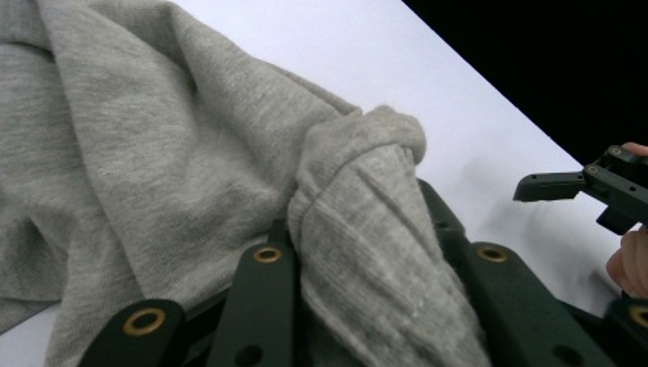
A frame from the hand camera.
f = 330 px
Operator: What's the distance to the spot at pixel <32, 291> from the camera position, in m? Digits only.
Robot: 0.101
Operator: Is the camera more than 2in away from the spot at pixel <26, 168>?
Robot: Yes
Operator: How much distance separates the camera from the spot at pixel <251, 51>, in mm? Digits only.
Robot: 253
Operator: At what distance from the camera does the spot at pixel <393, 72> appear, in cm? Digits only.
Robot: 32.5
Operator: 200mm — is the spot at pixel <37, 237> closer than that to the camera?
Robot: Yes
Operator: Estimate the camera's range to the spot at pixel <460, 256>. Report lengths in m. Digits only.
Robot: 0.077
